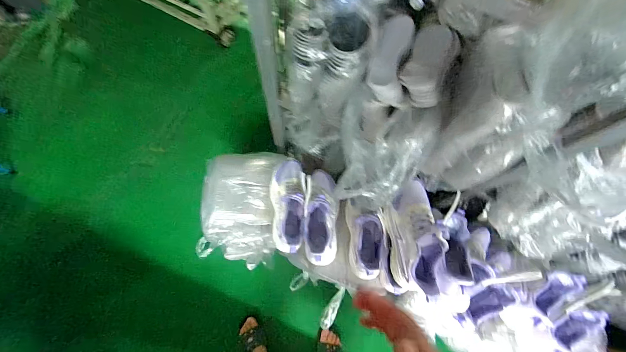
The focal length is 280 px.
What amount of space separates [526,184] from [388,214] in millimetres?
282

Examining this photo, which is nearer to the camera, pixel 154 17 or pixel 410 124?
pixel 410 124

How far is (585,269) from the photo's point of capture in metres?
0.850

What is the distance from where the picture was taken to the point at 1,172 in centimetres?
128.7

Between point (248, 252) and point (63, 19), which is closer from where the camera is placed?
point (248, 252)

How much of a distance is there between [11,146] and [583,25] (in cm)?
195.1

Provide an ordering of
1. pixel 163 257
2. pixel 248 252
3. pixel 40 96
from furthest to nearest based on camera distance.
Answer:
pixel 163 257 > pixel 40 96 > pixel 248 252

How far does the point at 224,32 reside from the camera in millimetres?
1372

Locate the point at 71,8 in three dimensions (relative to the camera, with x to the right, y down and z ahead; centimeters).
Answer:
(-123.3, -85.7, 141.7)

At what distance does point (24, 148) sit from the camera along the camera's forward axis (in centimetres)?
131.3

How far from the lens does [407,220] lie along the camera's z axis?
2.145 feet

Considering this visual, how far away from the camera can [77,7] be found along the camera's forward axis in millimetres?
1428

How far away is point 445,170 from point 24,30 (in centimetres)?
207.1

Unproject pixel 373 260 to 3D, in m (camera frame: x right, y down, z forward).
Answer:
(0.169, 0.237, 0.790)

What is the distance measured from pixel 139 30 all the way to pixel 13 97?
25.55 inches

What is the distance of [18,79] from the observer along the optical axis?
129.7cm

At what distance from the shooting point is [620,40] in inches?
8.71

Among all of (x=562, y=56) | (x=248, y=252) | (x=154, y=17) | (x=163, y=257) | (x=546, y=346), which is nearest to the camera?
(x=562, y=56)

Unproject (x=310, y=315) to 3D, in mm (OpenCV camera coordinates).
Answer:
(-11, 570, 1145)

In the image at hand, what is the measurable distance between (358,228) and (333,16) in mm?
504

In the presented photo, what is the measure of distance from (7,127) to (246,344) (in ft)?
4.819

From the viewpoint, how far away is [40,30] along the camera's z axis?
143.9cm
